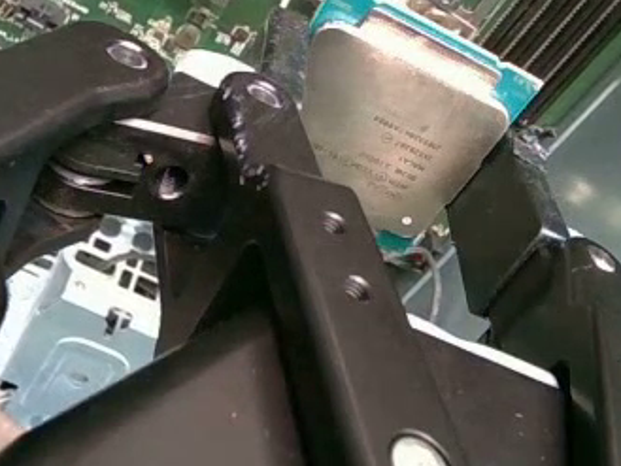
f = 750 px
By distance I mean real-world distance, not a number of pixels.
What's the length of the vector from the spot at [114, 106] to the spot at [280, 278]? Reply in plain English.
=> The distance is about 34 mm.
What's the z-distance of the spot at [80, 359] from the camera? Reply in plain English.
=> Close to 267 mm.
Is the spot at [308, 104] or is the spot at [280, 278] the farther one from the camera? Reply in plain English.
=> The spot at [308, 104], I'd say.
